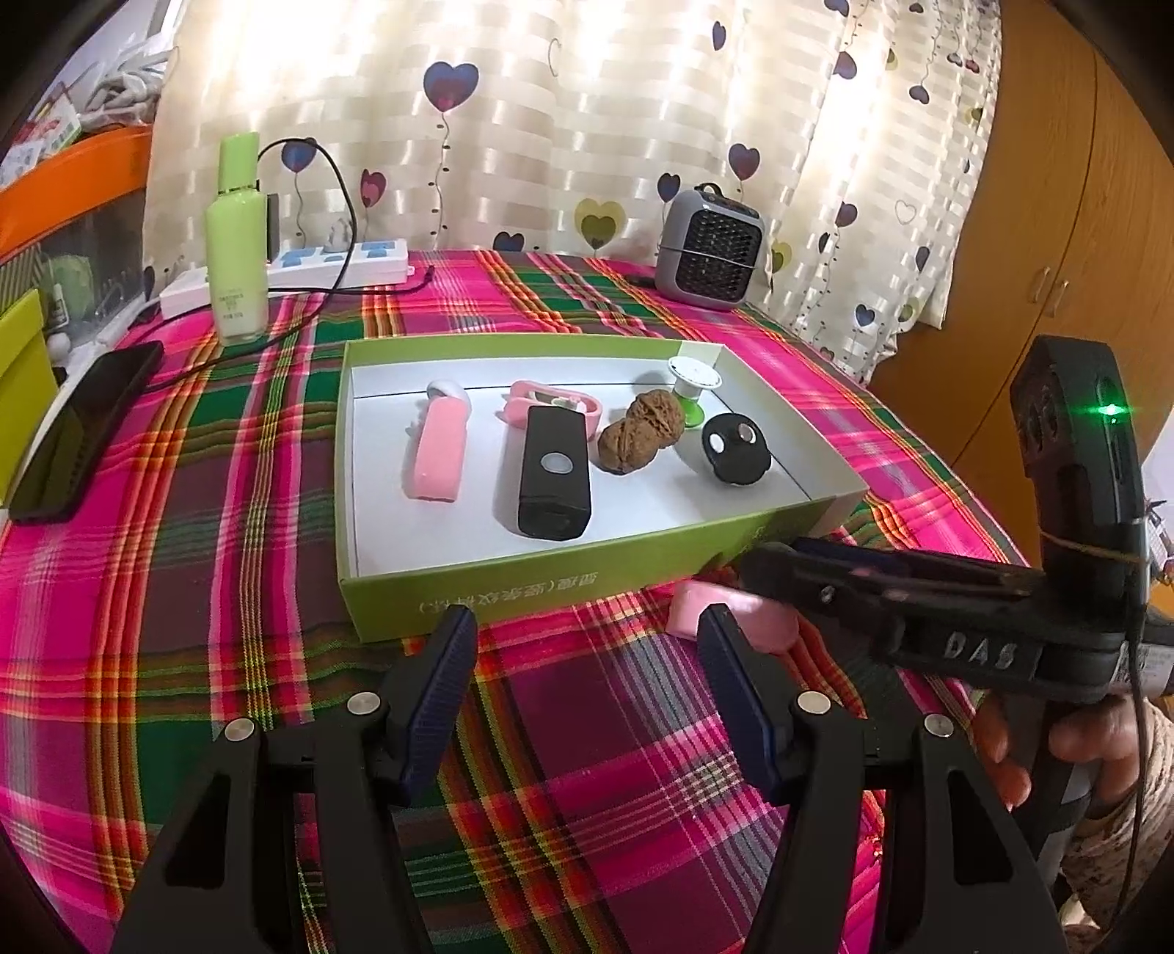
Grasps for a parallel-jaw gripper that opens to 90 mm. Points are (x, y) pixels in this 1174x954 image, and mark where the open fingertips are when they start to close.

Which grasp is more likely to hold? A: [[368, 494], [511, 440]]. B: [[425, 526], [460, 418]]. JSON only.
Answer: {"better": "B", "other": "blocked"}

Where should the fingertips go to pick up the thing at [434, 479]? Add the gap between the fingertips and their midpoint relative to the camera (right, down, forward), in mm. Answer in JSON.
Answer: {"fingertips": [[399, 459], [489, 470]], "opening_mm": 41, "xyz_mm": [-62, -15, 189]}

